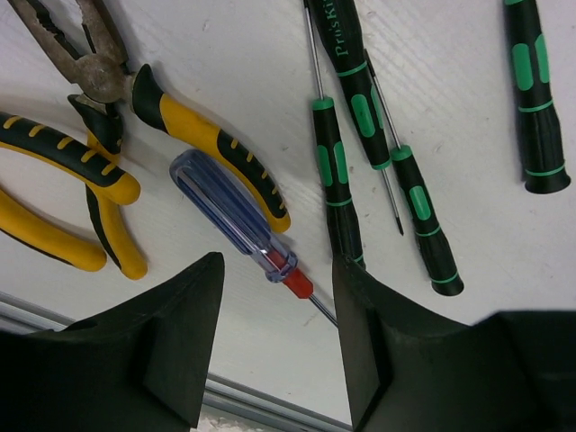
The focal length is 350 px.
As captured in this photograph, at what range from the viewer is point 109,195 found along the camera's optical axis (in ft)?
0.462

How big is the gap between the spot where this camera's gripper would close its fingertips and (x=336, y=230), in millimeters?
44

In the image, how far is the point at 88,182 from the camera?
13.8 centimetres

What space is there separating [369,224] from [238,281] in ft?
0.271

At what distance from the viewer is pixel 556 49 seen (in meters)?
0.157

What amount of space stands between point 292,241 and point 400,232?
62 mm

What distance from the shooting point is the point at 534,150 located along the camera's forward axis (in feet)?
0.559

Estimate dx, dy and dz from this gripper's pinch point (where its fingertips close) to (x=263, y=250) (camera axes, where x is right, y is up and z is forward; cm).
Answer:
(-0.8, 0.1, 3.0)

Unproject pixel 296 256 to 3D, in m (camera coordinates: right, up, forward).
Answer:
(0.003, -0.020, 0.193)

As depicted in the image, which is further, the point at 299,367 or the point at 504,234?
the point at 299,367

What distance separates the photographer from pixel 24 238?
164 mm

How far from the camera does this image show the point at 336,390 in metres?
0.274

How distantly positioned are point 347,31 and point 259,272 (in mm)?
131

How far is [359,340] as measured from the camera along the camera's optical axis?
3.39 inches

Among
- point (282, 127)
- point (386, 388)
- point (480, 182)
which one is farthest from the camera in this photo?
point (480, 182)

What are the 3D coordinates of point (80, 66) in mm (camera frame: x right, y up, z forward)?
(-80, 59, 132)

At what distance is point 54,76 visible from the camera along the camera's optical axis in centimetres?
14.2

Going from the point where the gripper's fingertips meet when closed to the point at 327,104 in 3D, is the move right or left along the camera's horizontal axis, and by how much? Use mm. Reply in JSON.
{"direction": "right", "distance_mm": 22}

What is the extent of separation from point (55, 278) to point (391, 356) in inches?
7.84

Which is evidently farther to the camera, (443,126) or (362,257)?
(362,257)

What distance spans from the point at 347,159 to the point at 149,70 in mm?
96

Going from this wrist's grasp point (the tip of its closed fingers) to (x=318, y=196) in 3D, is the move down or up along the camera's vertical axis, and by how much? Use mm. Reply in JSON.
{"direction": "up", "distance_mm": 29}

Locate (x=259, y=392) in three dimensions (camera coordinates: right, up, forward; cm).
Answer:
(-2.3, -13.1, 26.7)

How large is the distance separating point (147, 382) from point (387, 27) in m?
0.153

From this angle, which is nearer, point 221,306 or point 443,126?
point 443,126

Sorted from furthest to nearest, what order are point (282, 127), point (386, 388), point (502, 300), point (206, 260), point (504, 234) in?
point (502, 300)
point (504, 234)
point (282, 127)
point (206, 260)
point (386, 388)

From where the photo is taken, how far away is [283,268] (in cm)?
18.7
